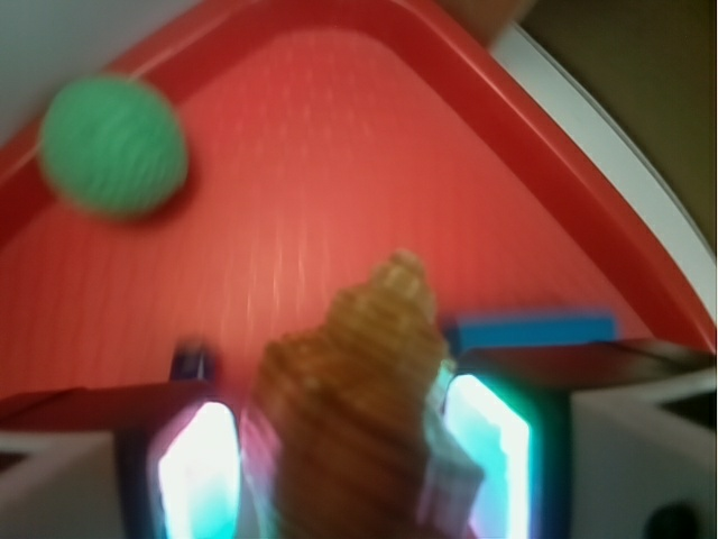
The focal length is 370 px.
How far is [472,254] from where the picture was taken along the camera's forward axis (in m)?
0.14

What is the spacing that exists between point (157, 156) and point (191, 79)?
0.141 feet

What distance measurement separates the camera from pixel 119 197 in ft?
0.34

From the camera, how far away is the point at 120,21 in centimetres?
10.8

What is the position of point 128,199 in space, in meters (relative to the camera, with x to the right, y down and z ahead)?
(-0.062, -0.022, 0.105)

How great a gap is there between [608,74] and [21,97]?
0.731ft

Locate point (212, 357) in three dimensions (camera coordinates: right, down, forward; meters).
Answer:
(-0.042, 0.027, 0.121)

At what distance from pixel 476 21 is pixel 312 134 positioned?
7.4 centimetres

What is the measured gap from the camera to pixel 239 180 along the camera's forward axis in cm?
13.1

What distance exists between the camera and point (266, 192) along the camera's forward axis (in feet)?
0.43

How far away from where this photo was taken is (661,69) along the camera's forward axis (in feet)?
0.43

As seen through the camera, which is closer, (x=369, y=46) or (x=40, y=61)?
(x=40, y=61)

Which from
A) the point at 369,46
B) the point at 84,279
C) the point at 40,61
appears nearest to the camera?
the point at 40,61

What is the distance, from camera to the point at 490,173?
0.470ft

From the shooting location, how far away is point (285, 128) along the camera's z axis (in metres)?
0.14

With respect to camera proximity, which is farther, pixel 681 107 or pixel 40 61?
pixel 681 107

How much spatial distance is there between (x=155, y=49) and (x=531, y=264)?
0.15 meters

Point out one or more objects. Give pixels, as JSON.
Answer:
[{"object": "shell", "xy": [353, 405]}]
